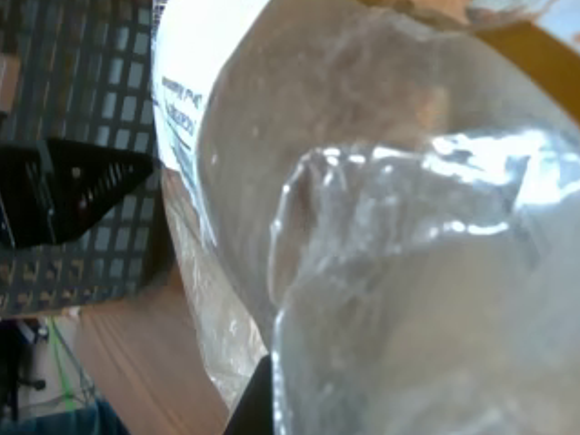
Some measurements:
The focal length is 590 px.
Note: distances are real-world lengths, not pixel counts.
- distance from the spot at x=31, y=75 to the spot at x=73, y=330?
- About 51.8 centimetres, straight-line.
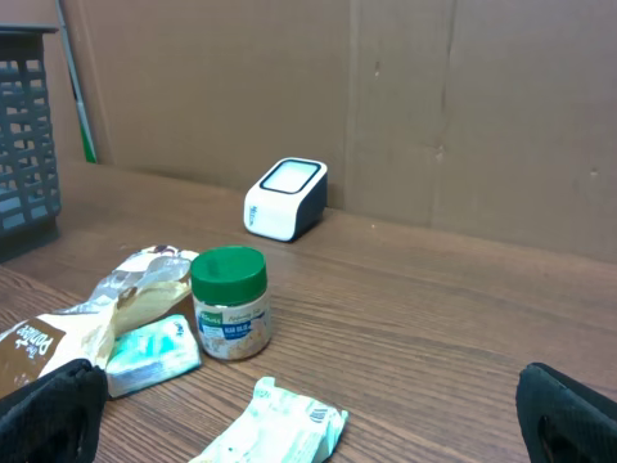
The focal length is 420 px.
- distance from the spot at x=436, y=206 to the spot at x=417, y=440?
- About 39.0 centimetres, straight-line.
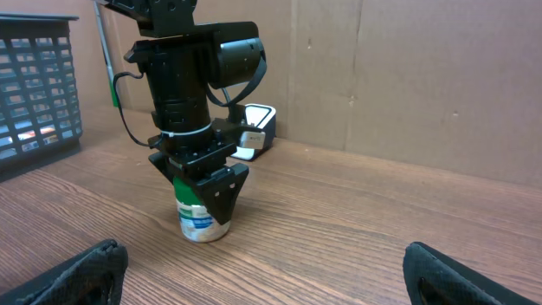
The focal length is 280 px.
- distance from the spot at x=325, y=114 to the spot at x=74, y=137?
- About 56.2 centimetres, straight-line.
